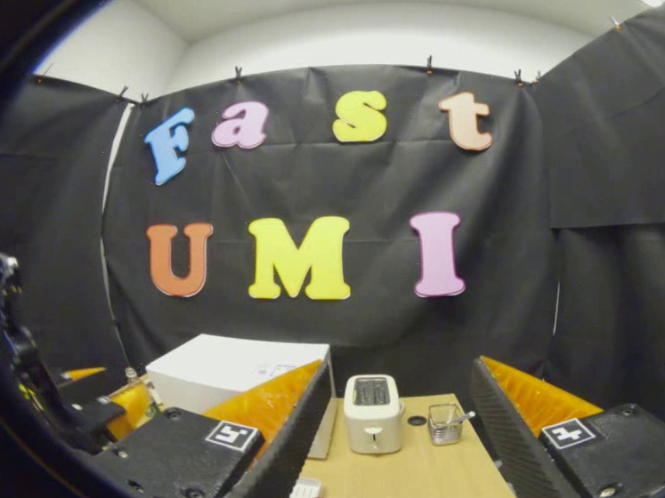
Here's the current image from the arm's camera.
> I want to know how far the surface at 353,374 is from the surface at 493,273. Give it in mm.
I'd say 639 mm.
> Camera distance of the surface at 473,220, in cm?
Around 87.0 cm.
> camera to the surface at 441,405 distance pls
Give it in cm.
I'd estimate 58.5 cm.
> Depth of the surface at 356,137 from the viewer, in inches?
The depth is 38.2 in.
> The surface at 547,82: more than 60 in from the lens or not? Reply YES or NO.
NO
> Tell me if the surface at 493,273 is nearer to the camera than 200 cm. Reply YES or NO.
YES
